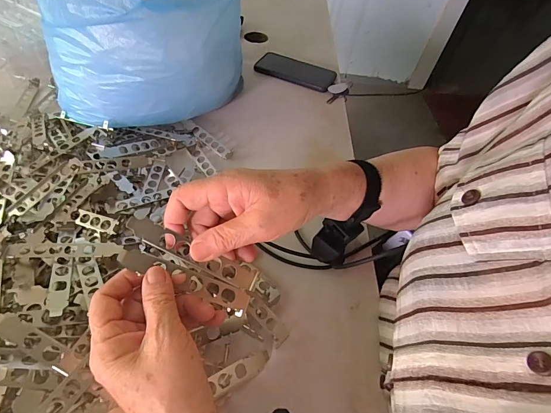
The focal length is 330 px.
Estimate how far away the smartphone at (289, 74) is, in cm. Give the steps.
Edges: (258, 60), (334, 83)
Real span across the line of sight ~ 16.9 cm
Span in the image = sqrt((334 - 258)**2 + (83 - 60)**2) = 79 px
Distance from the camera = focal length * real span / span in the image = 330 * 16.9 / 79 = 70.6 cm
